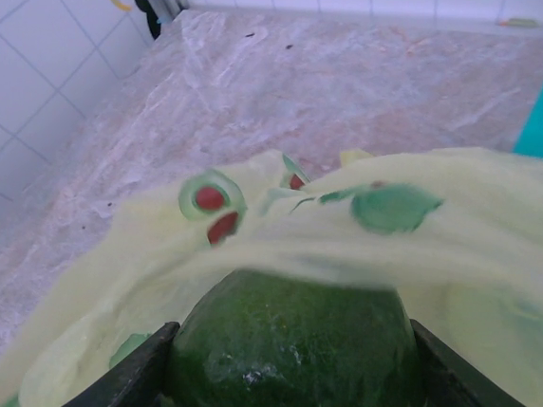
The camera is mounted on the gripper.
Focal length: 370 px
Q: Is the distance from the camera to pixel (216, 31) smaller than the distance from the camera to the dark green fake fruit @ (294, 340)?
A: no
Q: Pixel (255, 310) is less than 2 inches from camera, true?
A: no
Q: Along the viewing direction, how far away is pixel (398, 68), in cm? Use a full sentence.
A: The z-distance from the camera to pixel (398, 68) is 38.8 centimeters.
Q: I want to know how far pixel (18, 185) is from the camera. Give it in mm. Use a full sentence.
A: Pixel (18, 185) lies at roughly 515 millimeters from the camera.
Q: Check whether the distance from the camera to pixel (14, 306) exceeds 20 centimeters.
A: yes
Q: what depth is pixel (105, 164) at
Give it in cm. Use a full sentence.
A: From the viewpoint of this photo, pixel (105, 164) is 44.5 centimeters away.
